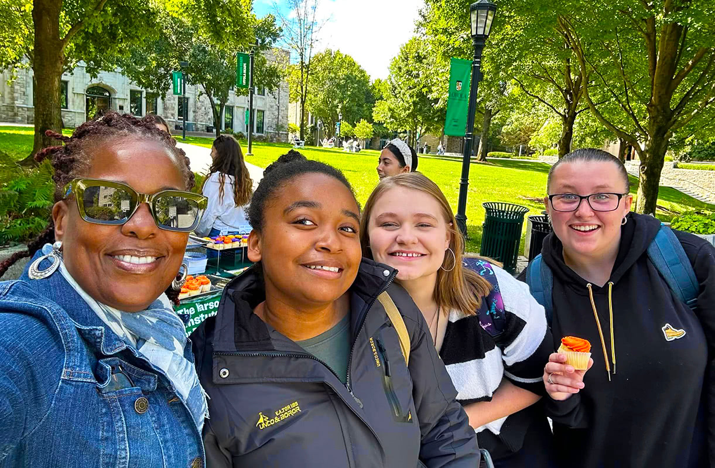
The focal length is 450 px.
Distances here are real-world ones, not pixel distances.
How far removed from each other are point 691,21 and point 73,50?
17.0 m

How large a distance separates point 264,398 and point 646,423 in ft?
6.64

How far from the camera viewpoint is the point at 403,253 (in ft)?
7.48

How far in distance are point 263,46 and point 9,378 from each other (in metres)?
39.7

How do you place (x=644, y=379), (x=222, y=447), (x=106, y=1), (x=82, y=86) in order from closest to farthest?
(x=222, y=447) → (x=644, y=379) → (x=106, y=1) → (x=82, y=86)

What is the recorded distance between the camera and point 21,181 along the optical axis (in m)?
6.07

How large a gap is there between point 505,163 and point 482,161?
2879 mm

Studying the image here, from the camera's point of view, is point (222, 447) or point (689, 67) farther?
point (689, 67)

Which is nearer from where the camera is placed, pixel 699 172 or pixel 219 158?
pixel 219 158

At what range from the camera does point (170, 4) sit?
13156mm

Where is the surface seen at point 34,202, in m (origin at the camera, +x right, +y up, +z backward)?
(-4.13, 0.40, -5.74)

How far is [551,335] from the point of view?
7.86 feet

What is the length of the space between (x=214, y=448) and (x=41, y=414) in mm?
572

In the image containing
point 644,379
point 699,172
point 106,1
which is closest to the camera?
point 644,379

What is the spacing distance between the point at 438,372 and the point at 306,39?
44.4 m

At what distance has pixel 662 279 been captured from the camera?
242cm

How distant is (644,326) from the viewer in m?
2.35

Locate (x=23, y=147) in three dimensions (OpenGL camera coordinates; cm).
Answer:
(-1310, 340, -1759)

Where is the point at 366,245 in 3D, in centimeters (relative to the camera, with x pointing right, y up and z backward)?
(5, -6, -244)

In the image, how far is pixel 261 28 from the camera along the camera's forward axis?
36.3 m

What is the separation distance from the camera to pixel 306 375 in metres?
1.56

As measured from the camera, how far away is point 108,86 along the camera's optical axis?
4553cm

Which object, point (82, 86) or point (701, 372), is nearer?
point (701, 372)
